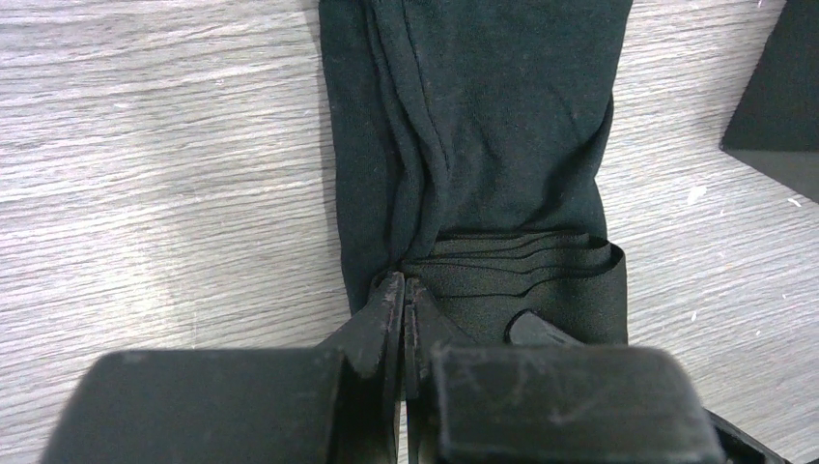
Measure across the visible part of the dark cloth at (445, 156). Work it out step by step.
Real size: about 9.2 cm
Endpoints: (336, 156), (601, 156)
Size in the image = 601 - 336 = 265 px
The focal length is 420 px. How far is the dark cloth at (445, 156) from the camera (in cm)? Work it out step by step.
Depth = focal length * real size / size in the image = 420 * 9.2 / 265 = 14.6 cm
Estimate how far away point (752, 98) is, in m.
0.178
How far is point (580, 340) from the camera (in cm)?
15.0
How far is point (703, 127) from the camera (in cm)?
18.1
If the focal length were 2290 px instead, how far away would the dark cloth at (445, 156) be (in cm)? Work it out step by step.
Depth = focal length * real size / size in the image = 2290 * 9.2 / 265 = 79.5 cm
